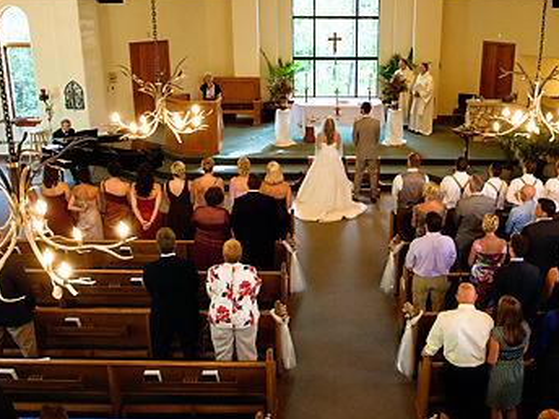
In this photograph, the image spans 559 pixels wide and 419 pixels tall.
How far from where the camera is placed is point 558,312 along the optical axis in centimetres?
442

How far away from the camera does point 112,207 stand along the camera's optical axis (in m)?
7.08

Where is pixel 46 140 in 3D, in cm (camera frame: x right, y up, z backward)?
(-450, 138, -1291)

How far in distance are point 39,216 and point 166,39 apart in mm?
10651

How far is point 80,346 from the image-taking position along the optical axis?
609cm

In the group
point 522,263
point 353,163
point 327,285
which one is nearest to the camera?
point 522,263

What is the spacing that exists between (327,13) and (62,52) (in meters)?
5.98

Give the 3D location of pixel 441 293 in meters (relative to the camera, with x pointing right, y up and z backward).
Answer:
(1.57, -0.80, -6.14)

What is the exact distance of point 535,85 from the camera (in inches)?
257

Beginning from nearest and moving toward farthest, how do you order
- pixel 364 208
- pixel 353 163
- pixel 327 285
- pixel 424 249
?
1. pixel 424 249
2. pixel 327 285
3. pixel 364 208
4. pixel 353 163

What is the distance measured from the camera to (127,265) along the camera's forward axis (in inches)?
276

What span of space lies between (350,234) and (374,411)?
3.90 m

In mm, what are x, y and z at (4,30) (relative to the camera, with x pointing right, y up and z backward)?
(-5200, 3443, -12473)

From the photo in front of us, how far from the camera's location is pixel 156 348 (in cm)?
559

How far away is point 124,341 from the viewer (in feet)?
19.4

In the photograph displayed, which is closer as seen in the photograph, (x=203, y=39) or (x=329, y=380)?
(x=329, y=380)

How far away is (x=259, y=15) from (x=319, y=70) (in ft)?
6.47

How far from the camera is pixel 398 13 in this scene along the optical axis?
554 inches

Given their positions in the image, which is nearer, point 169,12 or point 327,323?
point 327,323

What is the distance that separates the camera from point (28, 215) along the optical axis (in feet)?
12.5

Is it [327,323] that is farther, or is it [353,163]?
[353,163]

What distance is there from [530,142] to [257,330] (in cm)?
664

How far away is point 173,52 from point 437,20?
5958 millimetres
